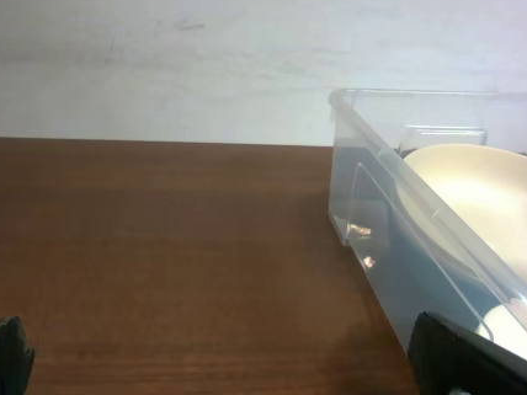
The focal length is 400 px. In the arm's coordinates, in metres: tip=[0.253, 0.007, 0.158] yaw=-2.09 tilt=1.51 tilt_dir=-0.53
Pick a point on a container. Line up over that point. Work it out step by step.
Container: at (453, 281)
Spot straight below the gripper: below the picture
Offset right in the picture ≈ 0.135 m
Offset up in the picture ≈ 0.106 m
Picture right, in the arm's axes = (cos(yaw), sin(yaw)) = (cos(-2.09), sin(-2.09)) = (-0.496, -0.868)
Picture up, in the arm's axes = (-sin(yaw), cos(yaw)) = (0.868, -0.496)
Move = offset right × picture right + offset up × picture up = 0.135 × (-0.496, -0.868) + 0.106 × (0.868, -0.496) = (0.025, -0.170) m
Goal = tip + move = (0.253, 0.007) + (0.025, -0.170) = (0.278, -0.163) m
Length of the move = √(0.025² + (-0.170)²) = 0.172 m
Already lined up (within 0.02 m)? 0.172 ≥ 0.02, so no
